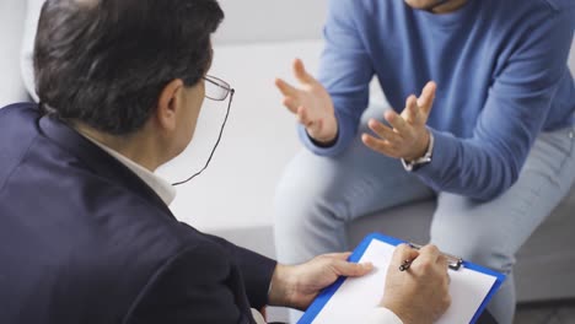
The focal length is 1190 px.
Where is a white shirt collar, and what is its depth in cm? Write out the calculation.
Location: (141, 173)
Opposite edges: (80, 133), (175, 198)
Apparent size = sqrt((175 - 80)^2 + (198 - 133)^2) = 115 px
Real size ≈ 15.0 cm
Distance from the camera = focal length * real size / apparent size = 1190 * 15.0 / 115 = 155.2 cm
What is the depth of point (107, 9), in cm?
140.6
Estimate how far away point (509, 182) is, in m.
1.928
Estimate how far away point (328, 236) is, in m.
2.033
